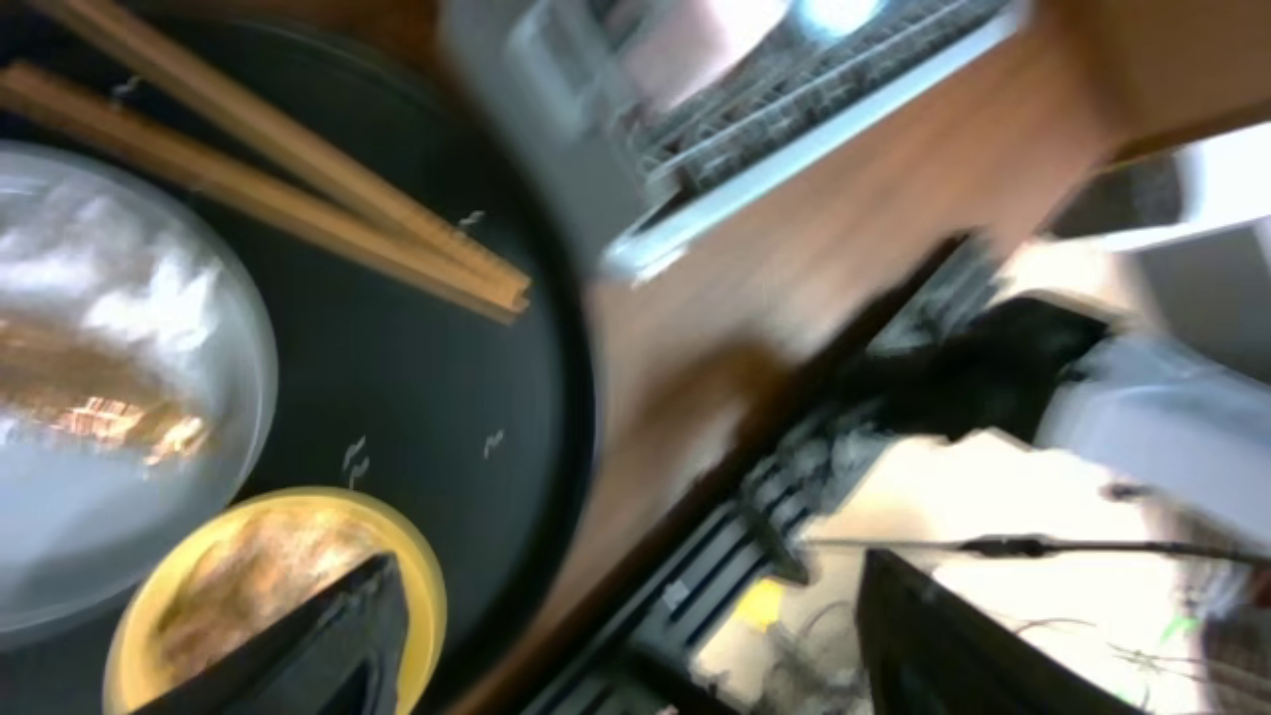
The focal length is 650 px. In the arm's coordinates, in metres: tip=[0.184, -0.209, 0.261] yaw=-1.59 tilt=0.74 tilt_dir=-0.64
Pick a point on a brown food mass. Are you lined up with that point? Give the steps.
Brown food mass: at (298, 547)
Spot straight below the gripper: (385, 479)
Offset right in the picture ~ -0.038 m
Offset up in the picture ~ -0.030 m
Picture right, in the arm's axes = (cos(yaw), sin(yaw)) = (cos(-1.59), sin(-1.59)) = (-0.019, -1.000)
Picture up, in the arm's axes = (-sin(yaw), cos(yaw)) = (1.000, -0.019)
Move = offset right * picture right + offset up * picture up = -0.038 * (-0.019, -1.000) + (-0.030) * (1.000, -0.019) = (-0.029, 0.039) m
New position = tip + move = (0.184, -0.209) + (-0.029, 0.039) = (0.155, -0.170) m
Distance to move = sqrt((-0.029)**2 + 0.039**2) = 0.049 m
Lined up (within 0.02 m)? 0.049 >= 0.02, so no
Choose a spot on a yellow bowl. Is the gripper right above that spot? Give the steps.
Yellow bowl: at (134, 684)
Spot straight below the gripper: (385, 479)
Offset right in the picture ~ -0.095 m
Offset up in the picture ~ -0.079 m
Picture right, in the arm's axes = (cos(yaw), sin(yaw)) = (cos(-1.59), sin(-1.59)) = (-0.019, -1.000)
Picture up, in the arm's axes = (-sin(yaw), cos(yaw)) = (1.000, -0.019)
Move = offset right * picture right + offset up * picture up = -0.095 * (-0.019, -1.000) + (-0.079) * (1.000, -0.019) = (-0.077, 0.097) m
New position = tip + move = (0.184, -0.209) + (-0.077, 0.097) = (0.107, -0.112) m
Distance to move = sqrt((-0.077)**2 + 0.097**2) = 0.124 m
Lined up (within 0.02 m)? 0.124 >= 0.02, so no
